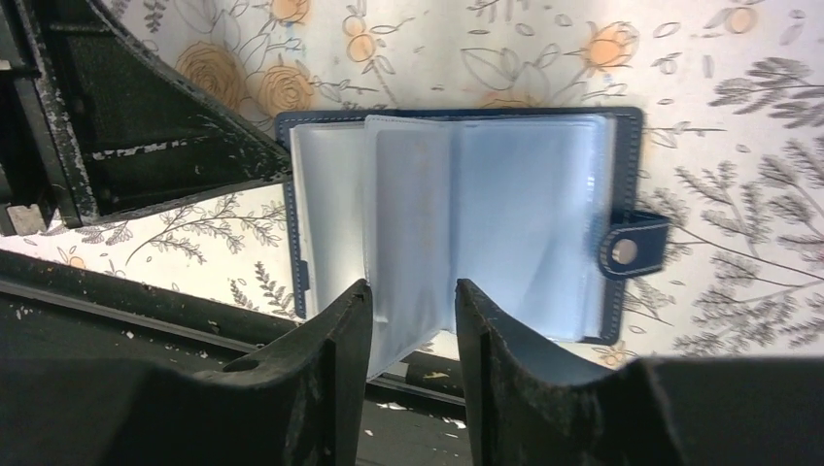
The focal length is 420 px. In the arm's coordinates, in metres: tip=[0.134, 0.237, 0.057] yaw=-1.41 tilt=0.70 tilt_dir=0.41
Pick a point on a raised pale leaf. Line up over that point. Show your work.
Raised pale leaf: pixel (408, 214)
Going straight down, the gripper lands at: (421, 278)
Gap right in the picture ≈ -0.004 m
Gap up in the picture ≈ 0.026 m
Picture right, in the arm's axes = (cos(yaw), sin(yaw)) = (cos(-1.41), sin(-1.41)) = (0.160, -0.987)
Picture up, in the arm's axes = (-sin(yaw), cos(yaw)) = (0.987, 0.160)
Move = gap right × picture right + gap up × picture up = -0.004 × (0.160, -0.987) + 0.026 × (0.987, 0.160) = (0.025, 0.008) m
Target = tip + move = (0.134, 0.237) + (0.025, 0.008) = (0.159, 0.245) m
Distance to move = √(0.025² + 0.008²) = 0.026 m
Lined up already (within 0.02 m)? 0.026 ≥ 0.02, so no
